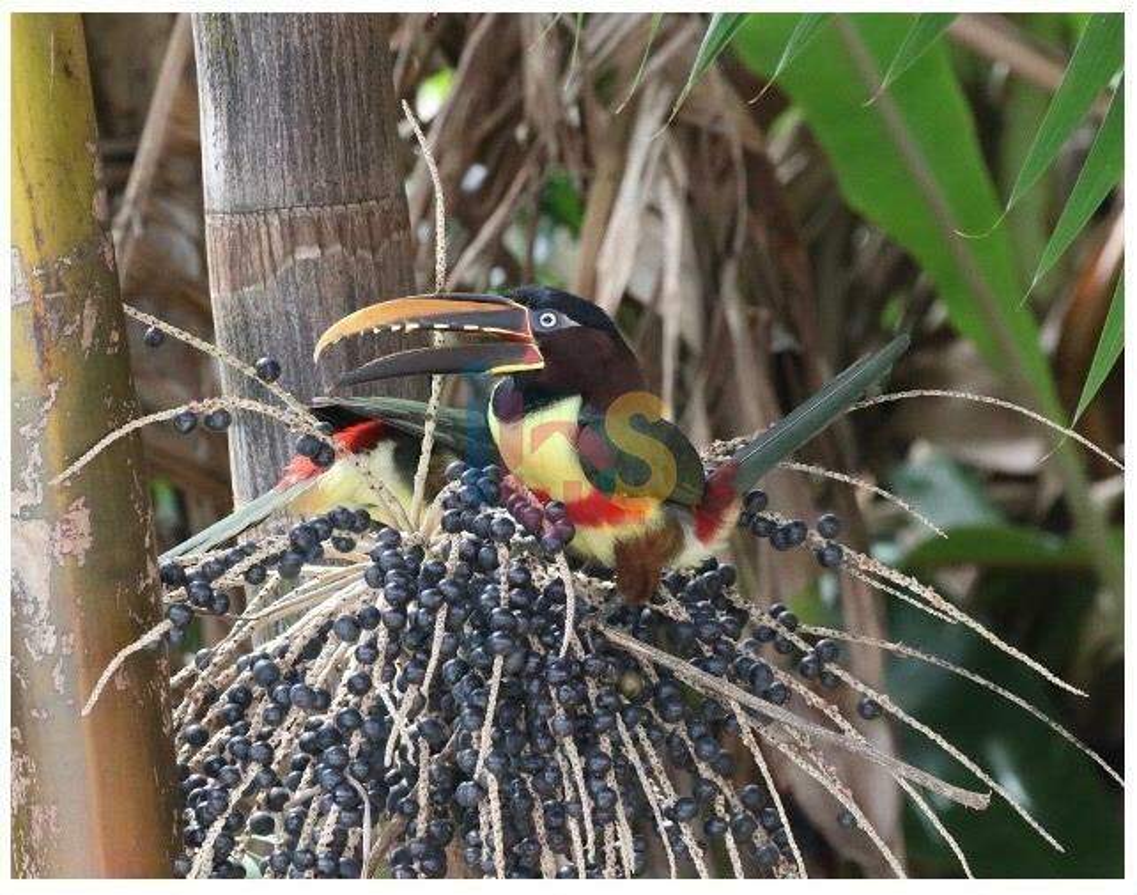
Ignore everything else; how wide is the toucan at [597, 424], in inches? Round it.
About 4 inches.
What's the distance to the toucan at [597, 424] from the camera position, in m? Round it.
About 1.26 metres.
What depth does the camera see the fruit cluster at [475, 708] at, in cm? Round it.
About 114 centimetres.
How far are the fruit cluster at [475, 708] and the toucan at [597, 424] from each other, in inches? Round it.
About 7 inches.
